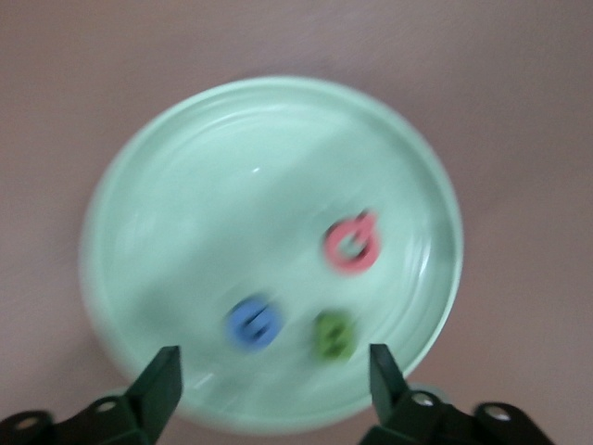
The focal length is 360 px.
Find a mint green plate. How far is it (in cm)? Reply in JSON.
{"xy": [213, 210], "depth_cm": 20.3}
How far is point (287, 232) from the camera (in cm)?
21.1
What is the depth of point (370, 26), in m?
0.188
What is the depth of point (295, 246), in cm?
21.3
